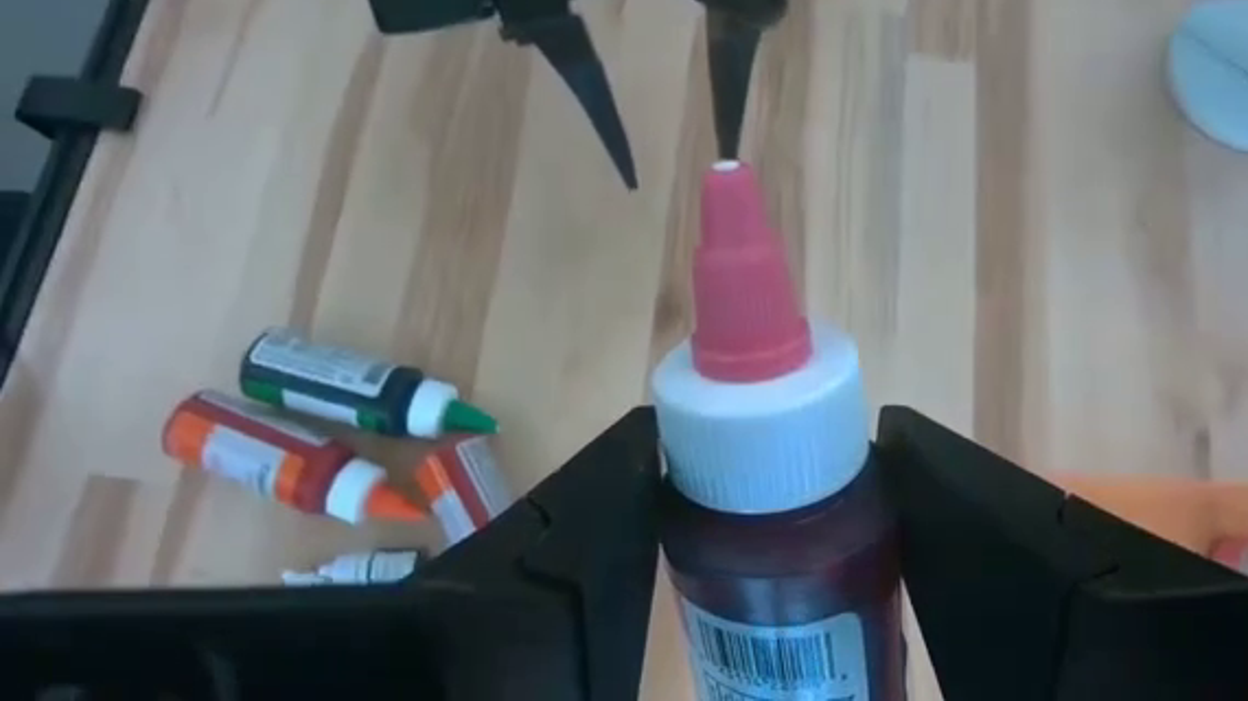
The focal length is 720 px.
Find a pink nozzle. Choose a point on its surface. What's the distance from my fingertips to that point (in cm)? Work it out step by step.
Where the fingertips would meet: at (772, 434), depth ≈ 10.9 cm
Pink nozzle: at (752, 342), depth ≈ 8.6 cm
Ahead = object depth - fingertip depth = 8.6 - 10.9 = -2.3 cm
Right of the fingertips ≈ -0.5 cm
Down from the fingertips ≈ -1.5 cm
Total distance = √(ahead² + right² + down²) = √((-2.3)² + (-0.5)² + (-1.5)²) = 2.8 cm
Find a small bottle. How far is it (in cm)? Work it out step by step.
Position in the image: (377, 395)
Edge pixels: (245, 357), (496, 428)
Apparent span = √((496 - 245)² + (428 - 357)²) = 261 px
Actual span ≈ 12.0 cm
Distance = focal length · actual span / apparent span = 720 · 12.0 / 261 = 33.1 cm
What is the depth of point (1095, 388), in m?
0.386
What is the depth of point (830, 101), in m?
0.425
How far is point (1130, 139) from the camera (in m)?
0.430
